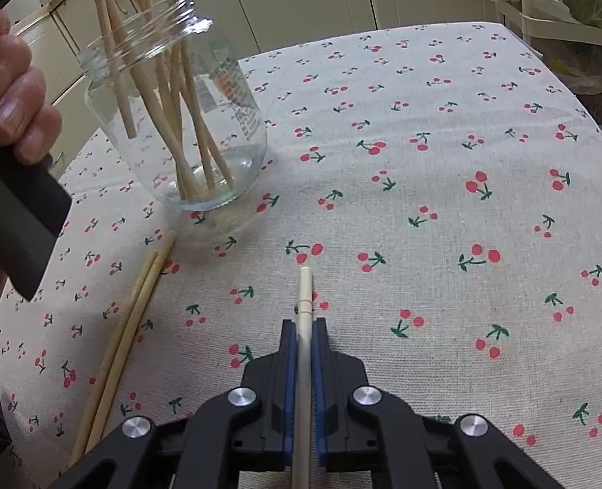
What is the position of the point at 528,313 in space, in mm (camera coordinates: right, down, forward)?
(86, 26, 105)

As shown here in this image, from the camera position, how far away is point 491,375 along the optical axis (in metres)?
0.097

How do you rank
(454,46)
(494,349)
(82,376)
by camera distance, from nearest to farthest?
(494,349) < (82,376) < (454,46)

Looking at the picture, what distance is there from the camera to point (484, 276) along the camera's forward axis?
0.398ft

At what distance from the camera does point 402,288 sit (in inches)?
5.16

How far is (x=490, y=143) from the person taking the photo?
0.163 metres

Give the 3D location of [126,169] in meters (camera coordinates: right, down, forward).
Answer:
(-0.156, -0.067, 0.271)

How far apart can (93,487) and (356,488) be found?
3.16 inches

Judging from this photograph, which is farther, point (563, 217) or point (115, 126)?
point (115, 126)

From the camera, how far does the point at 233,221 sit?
186mm

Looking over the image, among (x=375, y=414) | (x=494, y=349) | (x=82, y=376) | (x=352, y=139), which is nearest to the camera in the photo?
(x=375, y=414)

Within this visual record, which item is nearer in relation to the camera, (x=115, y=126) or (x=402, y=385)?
(x=402, y=385)

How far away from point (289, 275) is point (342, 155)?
0.082 m

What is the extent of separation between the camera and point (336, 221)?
0.538 ft

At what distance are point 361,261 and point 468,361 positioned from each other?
6.3 cm

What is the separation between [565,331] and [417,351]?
6.0 centimetres

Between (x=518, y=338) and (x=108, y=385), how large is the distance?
18.2cm

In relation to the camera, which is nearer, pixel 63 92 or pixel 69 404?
pixel 69 404

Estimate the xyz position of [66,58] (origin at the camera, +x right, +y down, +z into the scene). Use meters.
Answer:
(-0.936, -0.742, 0.952)

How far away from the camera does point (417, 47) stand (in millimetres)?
255

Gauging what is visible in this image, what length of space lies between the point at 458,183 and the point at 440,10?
0.852 meters

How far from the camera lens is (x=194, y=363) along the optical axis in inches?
5.42

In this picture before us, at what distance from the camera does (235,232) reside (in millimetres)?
180
